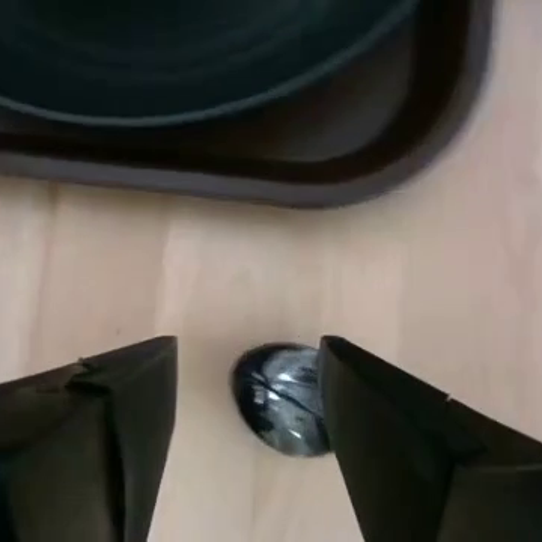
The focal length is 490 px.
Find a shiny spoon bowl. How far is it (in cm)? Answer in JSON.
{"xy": [280, 399], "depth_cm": 16.5}
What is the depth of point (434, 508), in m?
0.063
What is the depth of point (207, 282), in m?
0.186
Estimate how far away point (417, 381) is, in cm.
8.0
